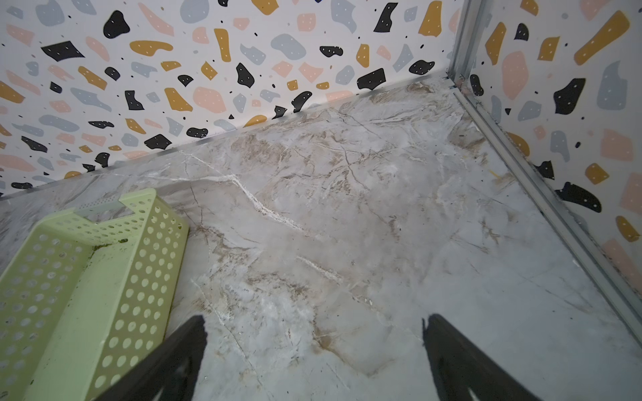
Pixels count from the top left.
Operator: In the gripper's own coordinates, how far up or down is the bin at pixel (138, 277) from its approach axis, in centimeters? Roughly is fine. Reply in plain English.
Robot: The up/down offset of the bin at pixel (138, 277) from the tool axis, in gripper coordinates, is 11 centimeters down.
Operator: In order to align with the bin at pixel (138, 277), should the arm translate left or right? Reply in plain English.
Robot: The side of the gripper that the bin at pixel (138, 277) is on is the left.
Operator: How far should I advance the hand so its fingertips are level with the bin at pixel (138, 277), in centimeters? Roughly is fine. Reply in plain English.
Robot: The along-axis distance from the fingertips to the bin at pixel (138, 277) works out to 14 centimeters.
